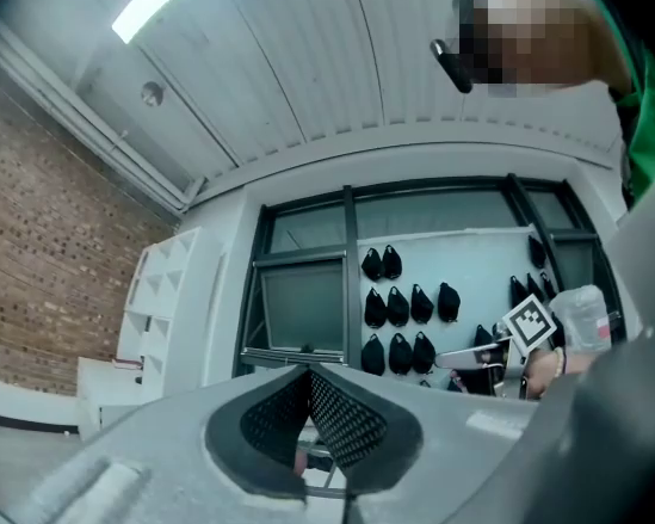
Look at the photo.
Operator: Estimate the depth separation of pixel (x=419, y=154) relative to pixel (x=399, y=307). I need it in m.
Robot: About 0.22 m further away.
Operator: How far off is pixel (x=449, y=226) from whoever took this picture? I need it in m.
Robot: 1.48 m or so.
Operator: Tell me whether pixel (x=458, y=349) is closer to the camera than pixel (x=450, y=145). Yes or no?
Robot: Yes
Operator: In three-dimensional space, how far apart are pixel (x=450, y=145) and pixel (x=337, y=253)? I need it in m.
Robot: Straight line: 1.39 m.
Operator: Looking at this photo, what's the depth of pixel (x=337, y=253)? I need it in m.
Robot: I'd say 1.40 m.
